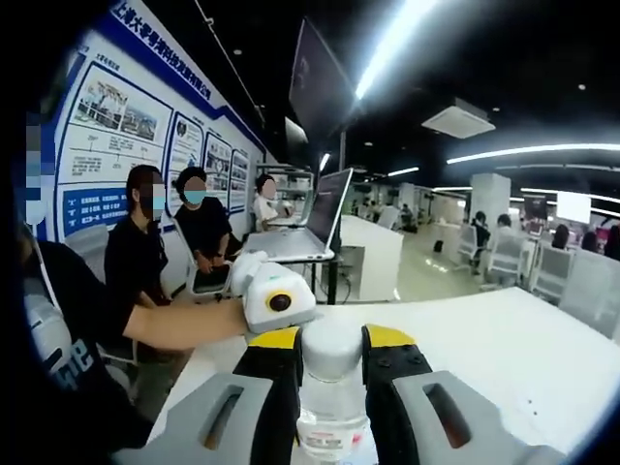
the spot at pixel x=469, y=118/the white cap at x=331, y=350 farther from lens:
The spot at pixel x=469, y=118.
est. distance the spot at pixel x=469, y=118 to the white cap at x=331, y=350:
336 cm.
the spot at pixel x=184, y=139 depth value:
160 cm.
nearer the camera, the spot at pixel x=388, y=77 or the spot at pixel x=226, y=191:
The spot at pixel x=388, y=77.
